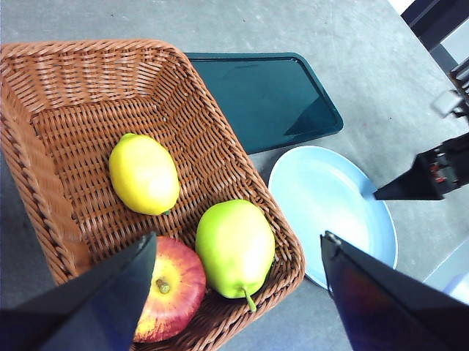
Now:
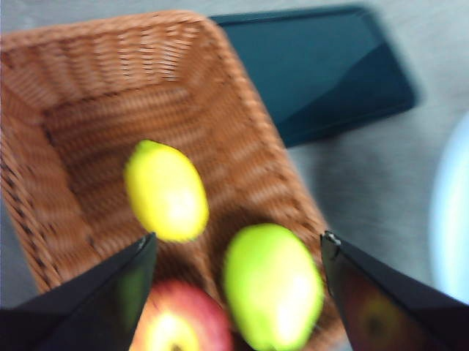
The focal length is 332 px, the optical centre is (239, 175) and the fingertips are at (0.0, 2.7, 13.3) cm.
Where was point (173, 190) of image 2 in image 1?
[154, 167]
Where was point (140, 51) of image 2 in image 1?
[120, 69]
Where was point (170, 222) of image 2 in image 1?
[151, 195]
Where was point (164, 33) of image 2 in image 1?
[141, 56]
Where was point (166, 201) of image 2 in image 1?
[148, 176]
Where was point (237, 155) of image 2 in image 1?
[200, 152]
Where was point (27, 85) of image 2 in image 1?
[23, 89]
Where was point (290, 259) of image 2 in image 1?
[254, 221]
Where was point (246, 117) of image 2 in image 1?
[207, 121]
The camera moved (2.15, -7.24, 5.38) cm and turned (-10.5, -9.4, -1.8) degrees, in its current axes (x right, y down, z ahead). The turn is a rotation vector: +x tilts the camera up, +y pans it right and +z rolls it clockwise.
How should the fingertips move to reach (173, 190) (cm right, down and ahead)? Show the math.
In image 1: (154, 167)
Lens distortion: small
Corrected for the turn = (154, 167) rotated by (10.5, 9.4, 1.8) degrees = (210, 104)
Parallax in y = 104 - 190 = -86 px
Pixels from centre = 104 - 175 = -71 px
Depth = (focal length * move down - pixels from centre * move ahead) / parallax = (332 * (-7.24) - (-71) * 5.38) / (-86) = (-2403.68 - (-381.98)) / (-86) = -2021.7 / (-86) = 23.5 cm
Right of the camera = (x - centre x) * depth / focal length = (173 - 239) * 23.5 / 332 = -4.7 cm
Down from the camera = (y - centre y) * depth / focal length = (190 - 175) * 23.5 / 332 = 1.1 cm
From the fingertips = (right, down, depth) - fingertips = (-4.7, 1.1, 23.5) - (0.0, 2.7, 13.3) = (-4.7, -1.6, 10.2) cm
Between the fingers? no
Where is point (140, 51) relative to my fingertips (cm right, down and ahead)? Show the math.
In image 1: (120, 69)
Lens distortion: small
Corrected for the turn = (120, 69) rotated by (10.5, 9.4, 1.8) degrees = (176, 0)
Parallax in y = 0 - 51 = -51 px
Pixels from centre = 0 - 175 = -175 px
Depth = (focal length * move down - pixels from centre * move ahead) / parallax = (332 * (-7.24) - (-175) * 5.38) / (-51) = (-2403.68 - (-941.5)) / (-51) = -1462.18 / (-51) = 28.7 cm
Right of the camera = (x - centre x) * depth / focal length = (140 - 239) * 28.7 / 332 = -8.6 cm
Down from the camera = (y - centre y) * depth / focal length = (51 - 175) * 28.7 / 332 = -10.7 cm
From the fingertips = (right, down, depth) - fingertips = (-8.6, -10.7, 28.7) - (0.0, 2.7, 13.3) = (-8.6, -13.4, 15.4) cm
Between the fingers? no
